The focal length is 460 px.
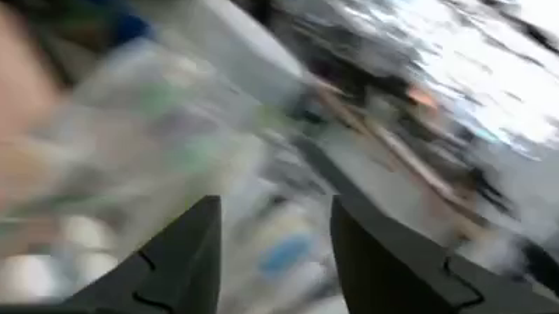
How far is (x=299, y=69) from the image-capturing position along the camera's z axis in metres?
0.334

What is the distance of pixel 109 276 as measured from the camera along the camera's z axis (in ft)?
0.213

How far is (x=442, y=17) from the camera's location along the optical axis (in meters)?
3.594

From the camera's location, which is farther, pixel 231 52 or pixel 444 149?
pixel 444 149

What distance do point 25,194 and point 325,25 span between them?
152.56 inches

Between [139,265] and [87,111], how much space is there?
21.0 cm

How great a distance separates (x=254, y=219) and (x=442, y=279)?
0.516 feet

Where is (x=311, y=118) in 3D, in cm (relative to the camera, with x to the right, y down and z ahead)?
(21.1, -26.6, 313.3)

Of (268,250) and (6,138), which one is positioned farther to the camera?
(6,138)

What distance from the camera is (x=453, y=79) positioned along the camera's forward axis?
3.566 m

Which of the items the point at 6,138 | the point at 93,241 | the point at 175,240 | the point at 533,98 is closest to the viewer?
the point at 175,240

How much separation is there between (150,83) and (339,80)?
2846 mm

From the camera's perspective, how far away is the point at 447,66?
11.747 ft

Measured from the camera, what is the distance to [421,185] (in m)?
2.357

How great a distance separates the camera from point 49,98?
476mm

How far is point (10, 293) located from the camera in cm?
18.5

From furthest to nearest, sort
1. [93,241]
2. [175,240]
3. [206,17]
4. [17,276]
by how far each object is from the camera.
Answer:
1. [206,17]
2. [93,241]
3. [17,276]
4. [175,240]

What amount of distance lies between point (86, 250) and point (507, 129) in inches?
143.77

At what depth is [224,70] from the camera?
11.29 inches

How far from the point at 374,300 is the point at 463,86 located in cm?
375.3

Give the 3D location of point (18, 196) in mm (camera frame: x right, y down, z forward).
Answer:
(-139, 22, 228)

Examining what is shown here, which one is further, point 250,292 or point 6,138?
point 6,138

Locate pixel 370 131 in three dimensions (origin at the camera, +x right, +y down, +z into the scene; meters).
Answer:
(0.472, -0.139, 2.447)
